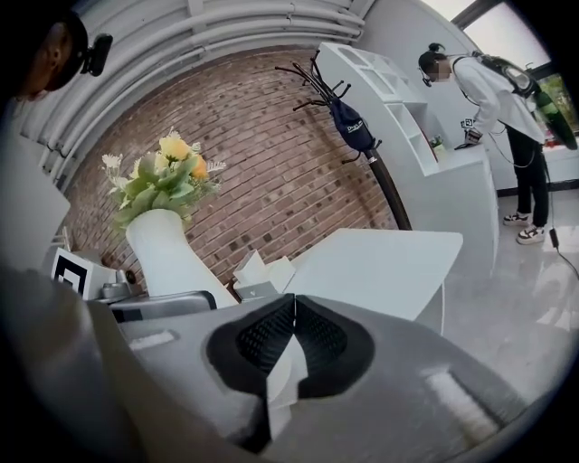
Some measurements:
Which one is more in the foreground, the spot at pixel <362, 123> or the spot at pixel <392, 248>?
the spot at pixel <392, 248>
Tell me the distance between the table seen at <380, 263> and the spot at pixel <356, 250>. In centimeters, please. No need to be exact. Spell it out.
thirteen centimetres
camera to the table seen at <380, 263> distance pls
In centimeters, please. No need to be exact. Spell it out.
thirty-two centimetres
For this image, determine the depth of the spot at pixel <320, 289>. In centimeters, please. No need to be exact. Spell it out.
thirty-eight centimetres
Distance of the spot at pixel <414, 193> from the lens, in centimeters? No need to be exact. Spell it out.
seventy-four centimetres
